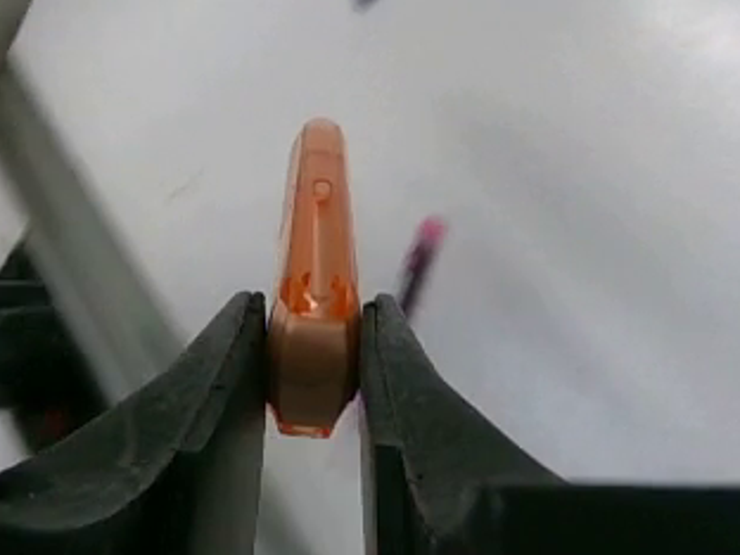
- Depth reading at the surface at column 499, row 74? Answer in cm. Tell me briefly.
- Close to 43.7 centimetres.
- Which is closer to where the photo was taken from, the surface at column 141, row 297 or the surface at column 451, row 58? Tell me briefly.
- I'd say the surface at column 451, row 58.
- What's the z-distance of the surface at column 195, row 84 from the camera? Answer in cm. Tell me briefly.
- The depth is 58.7 centimetres.
- Depth-wise, which is further back, the surface at column 126, row 190 or the surface at column 541, row 281? Tell me briefly.
- The surface at column 126, row 190 is further.
- I need to know: is the surface at column 53, row 323 over 30 centimetres from the camera? True or false?
- True
- Measure the straight-line distance from the surface at column 195, row 84 to the surface at column 53, row 323. Answer in cm. Tell me briefly.
- It's about 20.7 centimetres.
